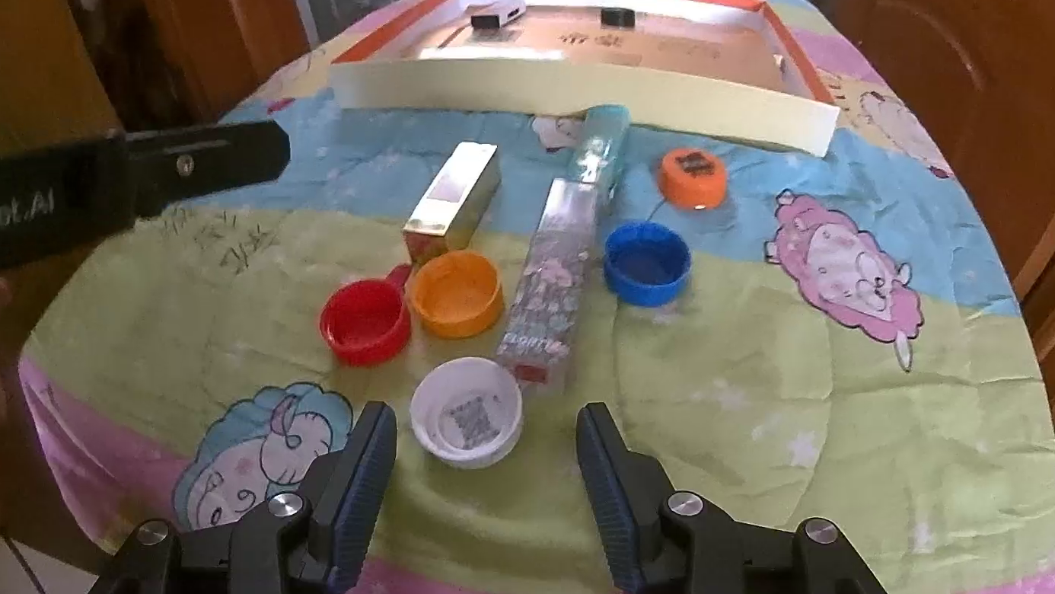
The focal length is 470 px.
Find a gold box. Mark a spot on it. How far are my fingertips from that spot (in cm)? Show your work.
Where the fingertips would meet: pixel (493, 421), depth ≈ 12.9 cm
Gold box: pixel (454, 201), depth ≈ 17.8 cm
Ahead = object depth − fingertip depth = 17.8 − 12.9 = 4.9 cm
Right of the fingertips ≈ -1.5 cm
Down from the fingertips ≈ -7.1 cm
Straight-line distance = √(ahead² + right² + down²) = √(4.9² + (-1.5)² + (-7.1)²) = 8.8 cm
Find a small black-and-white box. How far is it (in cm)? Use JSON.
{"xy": [497, 16], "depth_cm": 32.9}
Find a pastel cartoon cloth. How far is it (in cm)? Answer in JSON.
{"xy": [842, 304], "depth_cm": 14.3}
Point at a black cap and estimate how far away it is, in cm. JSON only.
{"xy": [617, 16], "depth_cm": 32.7}
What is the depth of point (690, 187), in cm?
17.7
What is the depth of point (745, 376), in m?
0.131
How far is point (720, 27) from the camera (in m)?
0.327
